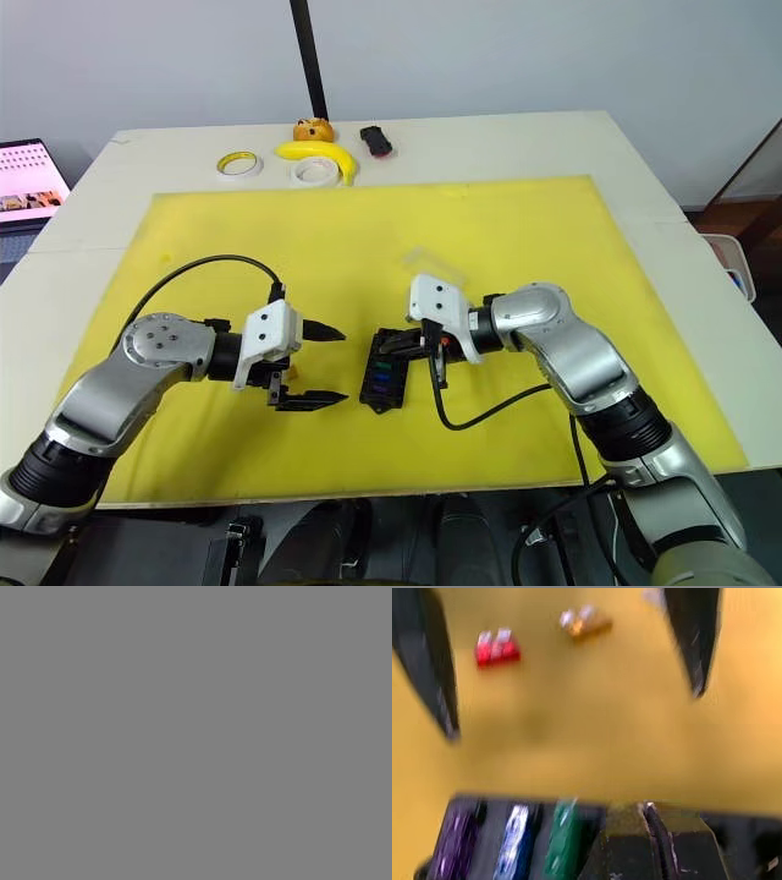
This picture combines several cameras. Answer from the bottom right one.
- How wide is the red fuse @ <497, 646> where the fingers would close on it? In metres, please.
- 0.018 metres or so.
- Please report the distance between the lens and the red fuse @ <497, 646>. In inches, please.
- I'd estimate 7.6 inches.
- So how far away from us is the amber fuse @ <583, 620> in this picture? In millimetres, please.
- About 204 millimetres from the camera.
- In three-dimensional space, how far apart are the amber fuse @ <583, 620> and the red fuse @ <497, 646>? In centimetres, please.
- I'd say 4.1 centimetres.
